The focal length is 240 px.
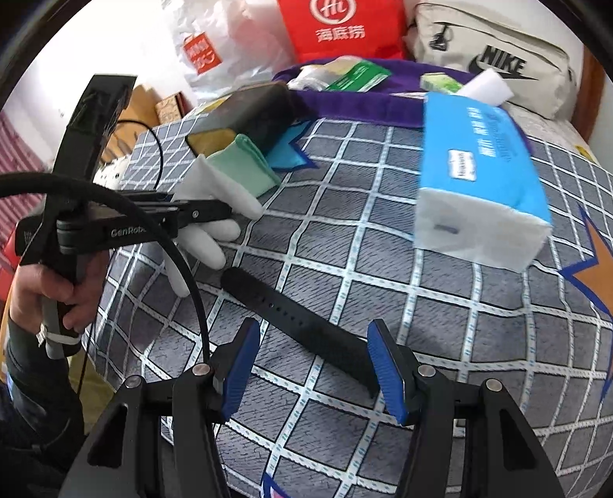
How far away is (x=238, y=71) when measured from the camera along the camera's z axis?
391 mm

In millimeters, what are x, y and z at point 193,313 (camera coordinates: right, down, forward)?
(-87, 48, 166)

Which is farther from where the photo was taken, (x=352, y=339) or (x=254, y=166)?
(x=254, y=166)

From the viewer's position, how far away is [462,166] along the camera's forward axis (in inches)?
4.26

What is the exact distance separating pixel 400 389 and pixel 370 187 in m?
0.163

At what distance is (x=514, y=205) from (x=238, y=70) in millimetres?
527

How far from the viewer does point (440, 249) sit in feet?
0.458

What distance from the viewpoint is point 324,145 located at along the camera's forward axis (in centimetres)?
23.9

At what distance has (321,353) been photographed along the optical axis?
131 millimetres

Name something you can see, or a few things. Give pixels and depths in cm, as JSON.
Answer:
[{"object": "black perforated rubber watch strap", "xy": [293, 312], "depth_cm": 14.9}, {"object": "glove", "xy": [226, 184], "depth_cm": 18.1}, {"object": "blue plastic-wrapped tissue pack", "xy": [480, 168], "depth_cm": 10.4}]

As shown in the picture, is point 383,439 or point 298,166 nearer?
point 383,439

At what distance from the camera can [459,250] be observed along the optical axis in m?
0.131

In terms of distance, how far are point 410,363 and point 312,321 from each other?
7.5 cm

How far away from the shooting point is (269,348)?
0.140m

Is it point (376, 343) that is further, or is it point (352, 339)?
point (352, 339)

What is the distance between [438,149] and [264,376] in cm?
17.6

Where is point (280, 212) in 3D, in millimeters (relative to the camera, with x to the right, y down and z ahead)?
(-22, -30, 196)

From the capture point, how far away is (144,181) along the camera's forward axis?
32.3 cm
